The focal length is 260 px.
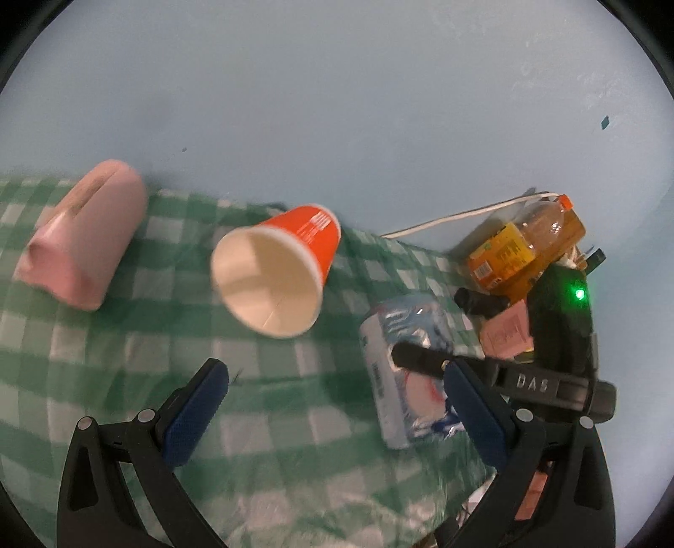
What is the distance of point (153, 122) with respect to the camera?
0.161 m

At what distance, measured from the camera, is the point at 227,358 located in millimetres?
178

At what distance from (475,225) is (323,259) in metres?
0.362

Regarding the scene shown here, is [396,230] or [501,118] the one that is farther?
[396,230]

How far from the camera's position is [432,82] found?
188 millimetres

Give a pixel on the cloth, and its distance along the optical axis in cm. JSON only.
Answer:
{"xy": [274, 401], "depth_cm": 17.9}

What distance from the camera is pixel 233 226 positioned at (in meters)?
0.247

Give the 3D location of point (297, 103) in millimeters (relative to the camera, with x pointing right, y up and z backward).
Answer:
(-35, 166, -193)

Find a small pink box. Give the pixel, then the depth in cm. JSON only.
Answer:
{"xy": [506, 333], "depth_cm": 34.2}

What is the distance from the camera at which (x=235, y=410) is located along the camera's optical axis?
0.160 m

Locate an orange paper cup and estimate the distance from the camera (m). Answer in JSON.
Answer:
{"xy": [274, 270], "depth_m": 0.197}

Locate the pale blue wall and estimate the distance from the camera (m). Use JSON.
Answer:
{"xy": [337, 106], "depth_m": 0.203}

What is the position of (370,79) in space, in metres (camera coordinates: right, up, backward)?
(0.033, 0.190, -0.182)

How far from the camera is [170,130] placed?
0.574 ft

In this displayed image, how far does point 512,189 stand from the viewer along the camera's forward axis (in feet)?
1.138

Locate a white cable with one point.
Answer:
(455,217)

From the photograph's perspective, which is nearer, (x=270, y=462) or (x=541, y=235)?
(x=270, y=462)

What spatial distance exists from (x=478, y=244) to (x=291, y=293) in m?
0.437

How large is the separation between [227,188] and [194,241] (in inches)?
3.17

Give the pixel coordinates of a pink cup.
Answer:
(84, 245)

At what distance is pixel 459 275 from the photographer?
1.522 ft

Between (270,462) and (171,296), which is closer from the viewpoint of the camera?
(270,462)

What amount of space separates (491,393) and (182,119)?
11.49 inches
